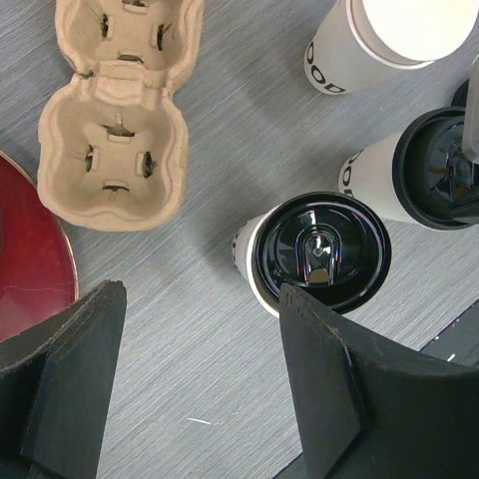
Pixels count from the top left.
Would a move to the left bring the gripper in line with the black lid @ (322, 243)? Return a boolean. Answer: false
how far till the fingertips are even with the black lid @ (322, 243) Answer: approx. 3.6 in
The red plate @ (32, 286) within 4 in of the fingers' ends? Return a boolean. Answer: false
